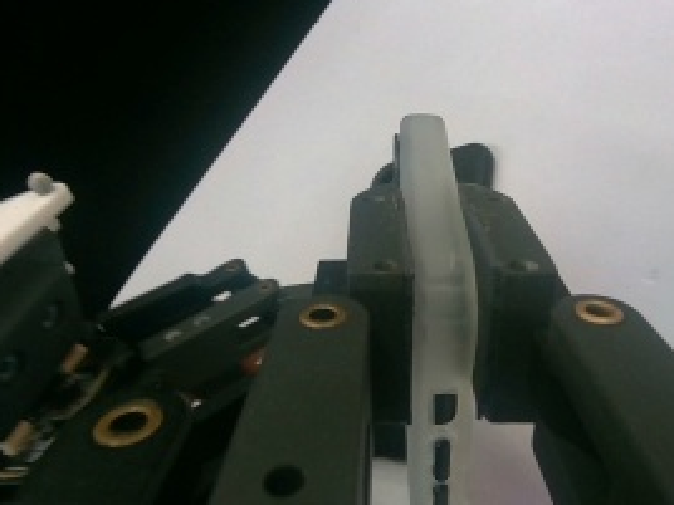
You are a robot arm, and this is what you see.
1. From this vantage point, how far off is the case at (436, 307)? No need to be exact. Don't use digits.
Eight centimetres.
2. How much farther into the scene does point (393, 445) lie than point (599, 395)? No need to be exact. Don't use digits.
Seventeen centimetres.
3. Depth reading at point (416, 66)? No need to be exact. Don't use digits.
Thirty-eight centimetres.
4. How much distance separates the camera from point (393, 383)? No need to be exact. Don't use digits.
Eight centimetres.
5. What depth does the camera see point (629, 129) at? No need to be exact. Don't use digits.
Twenty-four centimetres.
